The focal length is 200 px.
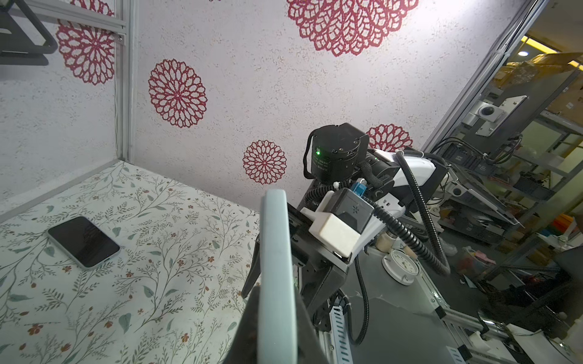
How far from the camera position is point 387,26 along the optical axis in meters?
0.576

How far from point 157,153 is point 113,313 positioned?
0.568 meters

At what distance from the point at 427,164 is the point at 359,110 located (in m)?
0.316

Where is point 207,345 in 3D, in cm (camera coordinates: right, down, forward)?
(-13.0, 30.4, 40.1)

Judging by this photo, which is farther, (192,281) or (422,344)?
(422,344)

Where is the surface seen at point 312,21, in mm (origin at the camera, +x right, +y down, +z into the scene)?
(111, -431, 588)

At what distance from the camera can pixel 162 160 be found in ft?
2.715

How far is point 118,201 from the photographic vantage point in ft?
2.002

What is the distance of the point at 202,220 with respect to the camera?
66.2 centimetres

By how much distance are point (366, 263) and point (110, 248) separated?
81.3 cm

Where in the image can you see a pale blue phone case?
(277, 252)

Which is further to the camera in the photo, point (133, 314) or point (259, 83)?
point (259, 83)

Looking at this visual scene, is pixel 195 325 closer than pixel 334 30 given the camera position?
Yes

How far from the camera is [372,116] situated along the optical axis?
0.679 m

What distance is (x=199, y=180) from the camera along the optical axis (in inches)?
33.53

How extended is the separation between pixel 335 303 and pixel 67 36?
96.1 cm

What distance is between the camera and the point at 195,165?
82.5 cm

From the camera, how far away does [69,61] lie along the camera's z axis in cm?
52.6
